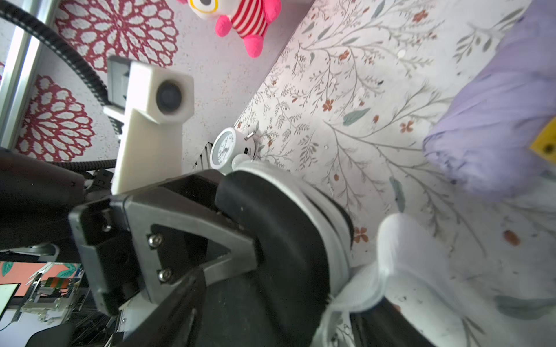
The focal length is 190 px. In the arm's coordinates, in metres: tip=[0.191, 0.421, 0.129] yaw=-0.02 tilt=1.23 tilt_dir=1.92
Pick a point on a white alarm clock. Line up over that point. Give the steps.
White alarm clock: pixel (232, 143)
Spot straight below the gripper: (373, 295)
Error right in the picture: about -0.161 m
Error up in the picture: about 0.221 m
Picture right, in the arm's axes = (cos(yaw), sin(yaw)) = (cos(-0.02), sin(-0.02)) = (1.000, -0.020)
Picture up, in the arm's axes = (-sin(yaw), cos(yaw)) = (0.020, 1.000)
Move = error right * picture right + error up * picture up = -0.161 * (1.000, -0.020) + 0.221 * (0.020, 1.000) = (-0.157, 0.224) m
Target = tip + move = (0.191, 0.421) + (-0.157, 0.224) = (0.034, 0.645) m
Length of the move = sqrt((-0.157)^2 + 0.224^2) = 0.274 m
Already lined up (within 0.02 m)? 0.274 >= 0.02, so no
